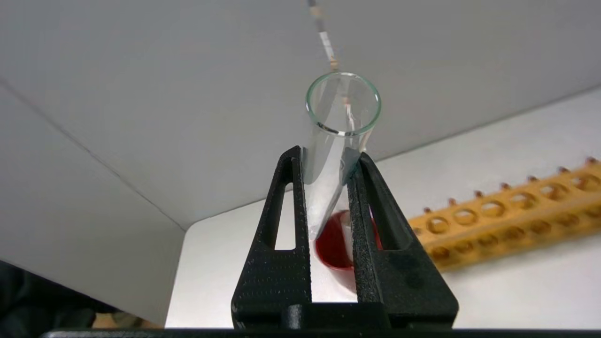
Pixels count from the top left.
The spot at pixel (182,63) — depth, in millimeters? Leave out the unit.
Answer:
399
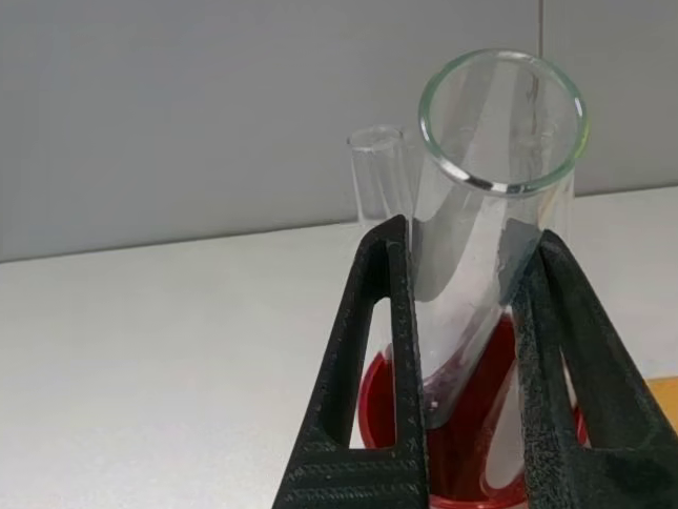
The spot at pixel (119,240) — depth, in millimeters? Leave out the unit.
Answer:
475
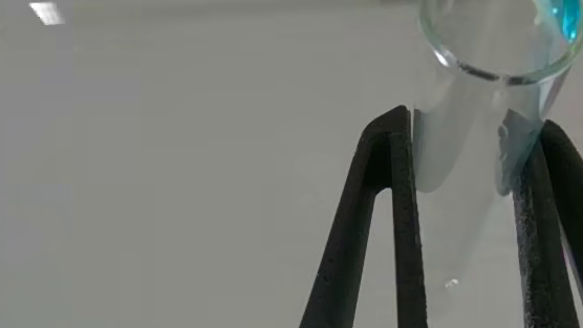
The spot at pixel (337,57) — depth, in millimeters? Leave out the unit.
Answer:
424
